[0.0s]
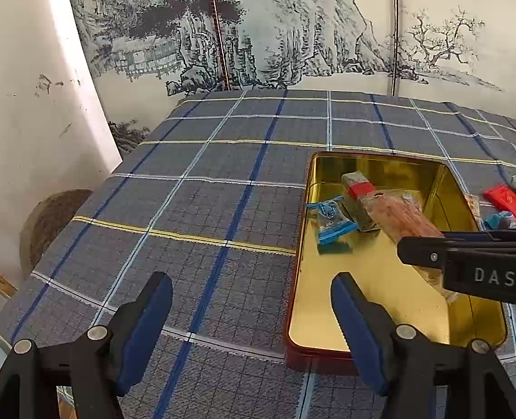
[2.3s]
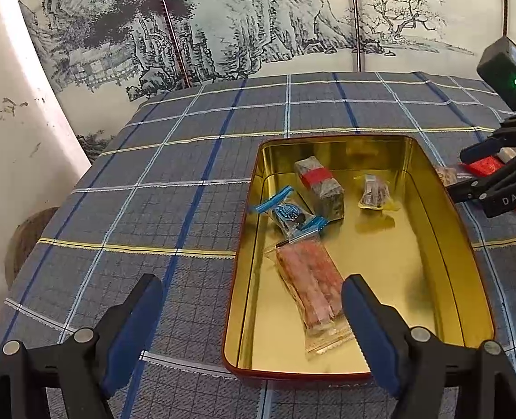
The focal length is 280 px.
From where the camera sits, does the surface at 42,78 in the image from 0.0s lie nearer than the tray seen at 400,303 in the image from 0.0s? No.
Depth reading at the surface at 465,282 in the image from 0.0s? 4 inches.
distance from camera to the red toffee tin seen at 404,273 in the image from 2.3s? 8 inches.
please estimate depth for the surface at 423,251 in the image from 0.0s 6 inches.
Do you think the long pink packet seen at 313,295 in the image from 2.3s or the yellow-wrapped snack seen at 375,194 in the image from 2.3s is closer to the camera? The long pink packet.
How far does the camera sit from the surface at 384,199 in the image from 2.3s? 10 inches.
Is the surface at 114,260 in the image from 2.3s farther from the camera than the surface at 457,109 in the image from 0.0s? No.
